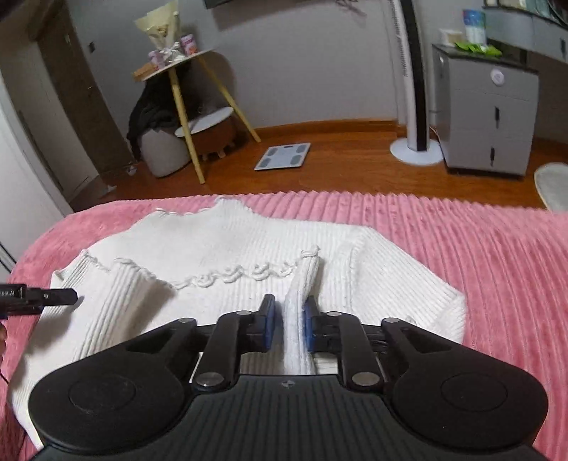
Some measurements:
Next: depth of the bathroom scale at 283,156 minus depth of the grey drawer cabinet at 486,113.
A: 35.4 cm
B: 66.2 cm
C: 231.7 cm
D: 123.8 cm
B
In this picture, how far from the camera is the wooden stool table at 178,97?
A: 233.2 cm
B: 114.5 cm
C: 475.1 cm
B
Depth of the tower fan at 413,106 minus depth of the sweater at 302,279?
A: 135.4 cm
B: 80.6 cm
B
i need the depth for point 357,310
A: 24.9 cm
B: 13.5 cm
B
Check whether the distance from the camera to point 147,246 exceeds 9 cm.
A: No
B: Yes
B
